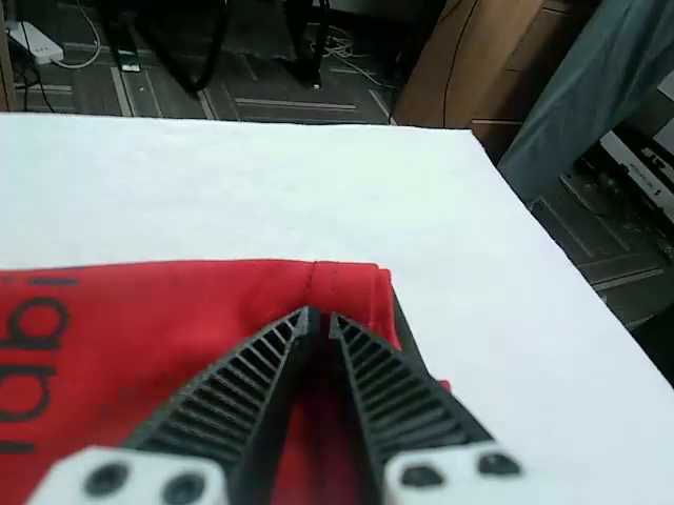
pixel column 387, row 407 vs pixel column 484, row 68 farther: Pixel column 484, row 68.
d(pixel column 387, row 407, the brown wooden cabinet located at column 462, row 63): 5.2 feet.
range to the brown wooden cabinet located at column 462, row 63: 4.9 feet.
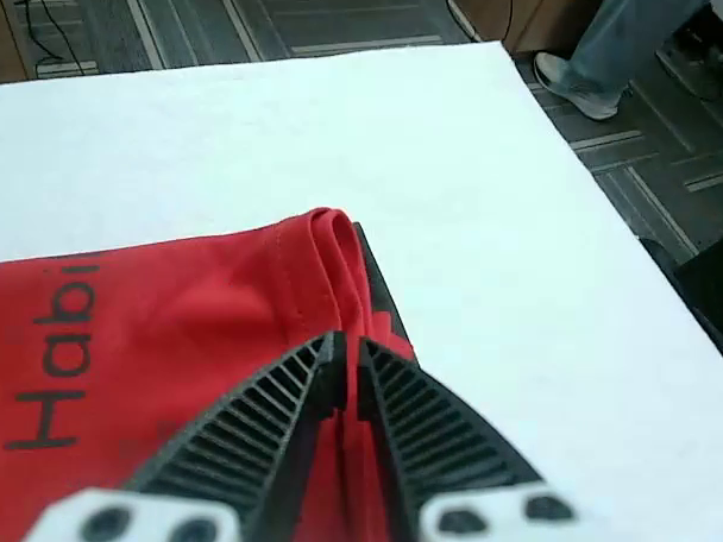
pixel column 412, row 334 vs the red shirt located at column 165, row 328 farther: Pixel column 412, row 334.
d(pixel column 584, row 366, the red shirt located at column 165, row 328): 0.6 feet.
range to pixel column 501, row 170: 1.1 feet.
